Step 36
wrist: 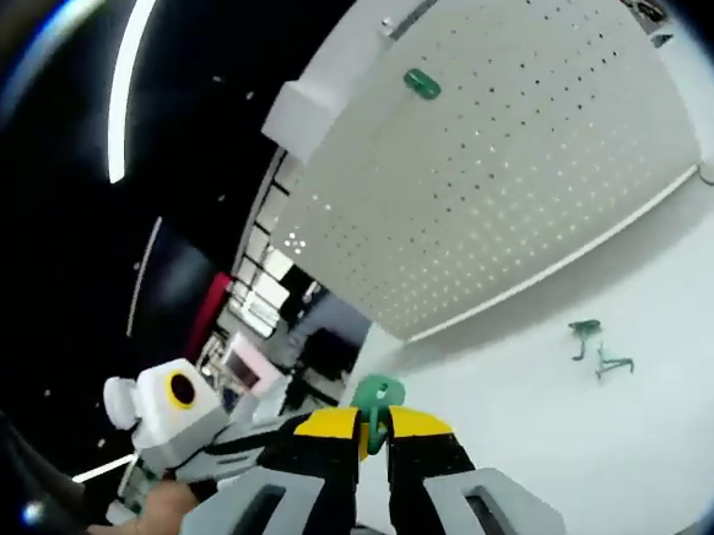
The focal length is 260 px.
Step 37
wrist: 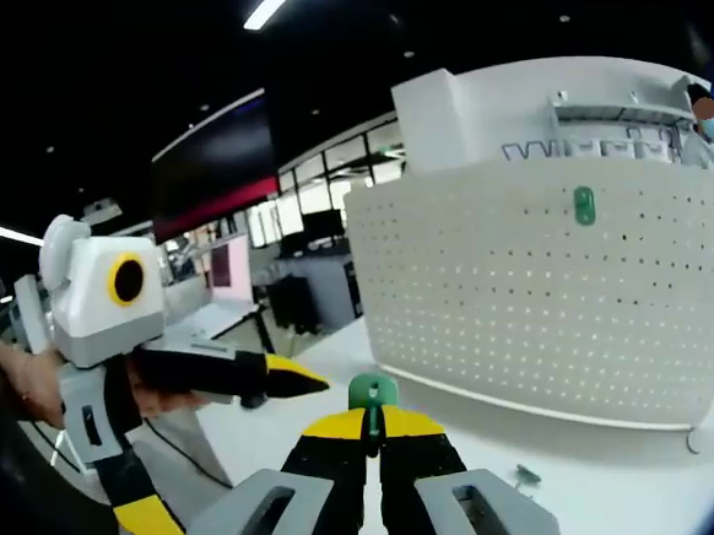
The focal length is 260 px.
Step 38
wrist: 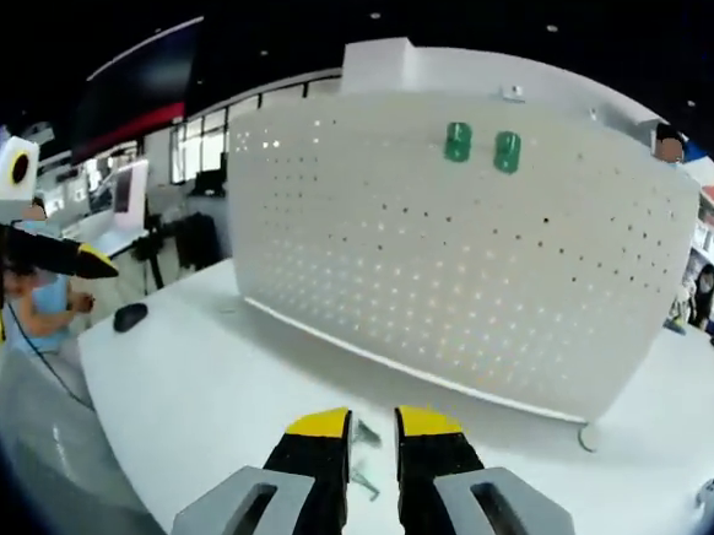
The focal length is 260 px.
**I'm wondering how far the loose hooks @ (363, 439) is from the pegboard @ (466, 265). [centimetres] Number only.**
23.1

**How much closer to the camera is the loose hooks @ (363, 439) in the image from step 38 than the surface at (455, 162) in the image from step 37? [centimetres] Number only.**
213.5

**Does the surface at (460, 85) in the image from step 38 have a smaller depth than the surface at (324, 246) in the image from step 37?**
yes

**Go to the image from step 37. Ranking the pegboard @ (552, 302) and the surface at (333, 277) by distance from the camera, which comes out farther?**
surface at (333, 277)

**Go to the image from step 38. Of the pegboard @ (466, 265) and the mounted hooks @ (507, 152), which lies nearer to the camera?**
mounted hooks

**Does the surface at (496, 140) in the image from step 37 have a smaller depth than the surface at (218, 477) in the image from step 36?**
no

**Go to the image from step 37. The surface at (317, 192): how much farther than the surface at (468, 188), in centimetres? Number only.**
462.1

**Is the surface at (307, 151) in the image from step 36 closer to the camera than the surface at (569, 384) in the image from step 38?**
no

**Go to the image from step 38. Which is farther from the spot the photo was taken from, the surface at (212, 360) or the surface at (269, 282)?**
surface at (269, 282)

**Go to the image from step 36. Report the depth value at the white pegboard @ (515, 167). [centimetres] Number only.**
25.4

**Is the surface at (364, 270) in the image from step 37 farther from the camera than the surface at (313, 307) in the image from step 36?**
no

